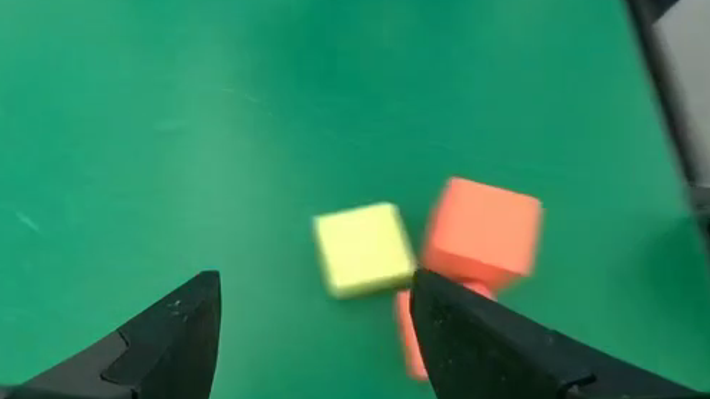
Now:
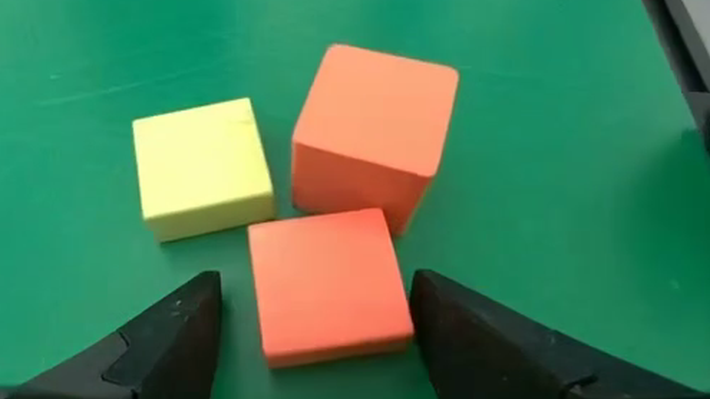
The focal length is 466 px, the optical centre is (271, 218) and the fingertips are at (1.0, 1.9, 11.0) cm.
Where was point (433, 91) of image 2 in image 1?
[523, 214]
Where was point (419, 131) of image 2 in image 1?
[512, 241]
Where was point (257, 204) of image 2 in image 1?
[403, 279]
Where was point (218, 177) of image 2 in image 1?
[378, 260]
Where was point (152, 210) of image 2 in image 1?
[340, 280]
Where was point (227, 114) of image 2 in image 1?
[379, 215]
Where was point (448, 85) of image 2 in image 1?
[533, 210]
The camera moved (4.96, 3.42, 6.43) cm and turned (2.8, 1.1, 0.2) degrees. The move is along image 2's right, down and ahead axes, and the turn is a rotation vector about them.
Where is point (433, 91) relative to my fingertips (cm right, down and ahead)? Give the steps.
Match in image 1: (523, 214)
Lens distortion: small
Corrected for the turn = (523, 214) rotated by (-2.8, -1.1, -0.2) degrees = (512, 236)
Shift in y = 236 - 91 = 145 px
Pixels from centre = 236 - 218 = 18 px
Depth = (focal length · move down - pixels from centre · move ahead) / shift = (466 · 3.42 - 18 · 6.43) / 145 = (1593.72 - 115.74) / 145 = 1477.98 / 145 = 10.2 cm
Right of the camera = (x - centre x) · depth / focal length = (433 - 271) · 10.2 / 466 = 3.5 cm
Down from the camera = (y - centre y) · depth / focal length = (91 - 218) · 10.2 / 466 = -2.8 cm
From the fingertips = (right, down, depth) - fingertips = (3.5, -2.8, 10.2) - (1.0, 1.9, 11.0) = (2.5, -4.7, -0.8) cm
If I closed now, would that point be between the fingertips? no
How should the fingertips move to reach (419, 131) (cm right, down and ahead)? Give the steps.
Match in image 1: (512, 241)
Lens distortion: small
Corrected for the turn = (512, 241) rotated by (-2.8, -1.1, -0.2) degrees = (502, 263)
Shift in y = 263 - 131 = 132 px
Pixels from centre = 263 - 218 = 45 px
Depth = (focal length · move down - pixels from centre · move ahead) / shift = (466 · 3.42 - 45 · 6.43) / 132 = (1593.72 - 289.35) / 132 = 1304.37 / 132 = 9.9 cm
Right of the camera = (x - centre x) · depth / focal length = (419 - 271) · 9.9 / 466 = 3.1 cm
Down from the camera = (y - centre y) · depth / focal length = (131 - 218) · 9.9 / 466 = -1.8 cm
From the fingertips = (right, down, depth) - fingertips = (3.1, -1.8, 9.9) - (1.0, 1.9, 11.0) = (2.1, -3.7, -1.1) cm
If I closed now, would that point be between the fingertips? no
